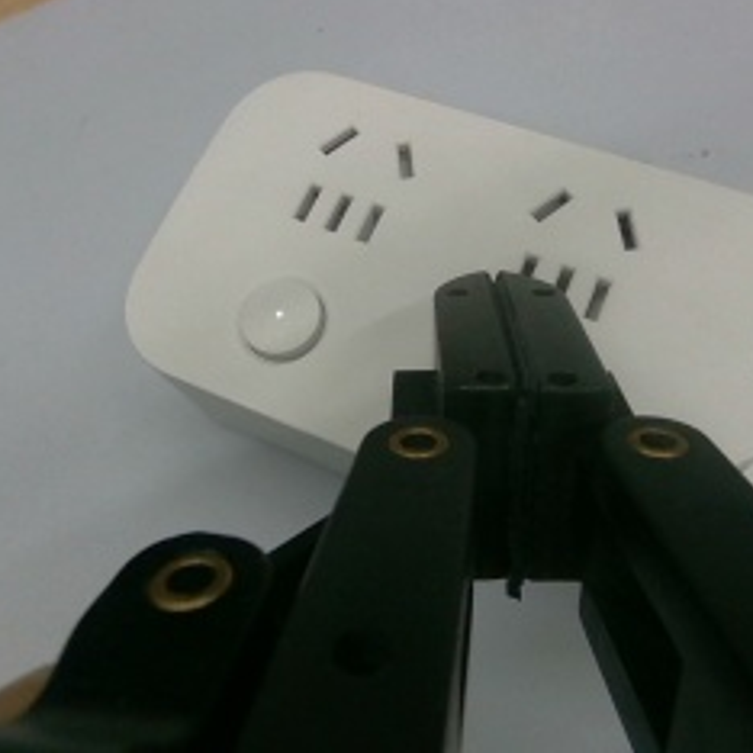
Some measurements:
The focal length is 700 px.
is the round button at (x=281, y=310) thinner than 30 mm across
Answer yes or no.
Yes
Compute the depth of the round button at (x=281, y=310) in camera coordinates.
~124 mm
